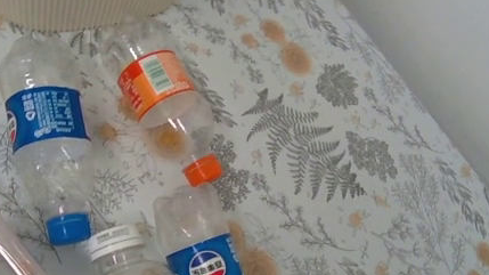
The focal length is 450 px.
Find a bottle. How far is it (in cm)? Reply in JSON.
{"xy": [40, 75], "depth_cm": 33.1}
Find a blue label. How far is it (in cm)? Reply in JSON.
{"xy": [42, 113], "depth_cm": 32.1}
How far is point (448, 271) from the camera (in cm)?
49.3
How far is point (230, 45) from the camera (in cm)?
48.1
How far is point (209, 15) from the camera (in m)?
0.483
